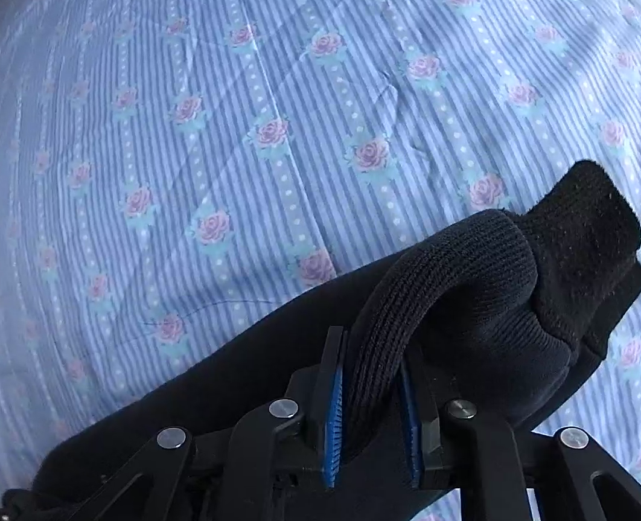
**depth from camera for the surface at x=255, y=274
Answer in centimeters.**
Its depth is about 22.2 cm.

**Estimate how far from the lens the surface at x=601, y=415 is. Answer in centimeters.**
Estimated at 16.8 cm.

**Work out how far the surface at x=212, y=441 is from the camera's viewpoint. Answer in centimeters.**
Somewhere near 7.3 cm.

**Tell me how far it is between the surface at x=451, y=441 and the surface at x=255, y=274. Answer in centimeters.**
About 16.9 cm, straight-line.

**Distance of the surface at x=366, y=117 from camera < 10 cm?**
nope

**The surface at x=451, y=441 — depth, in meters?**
I'd estimate 0.070 m.

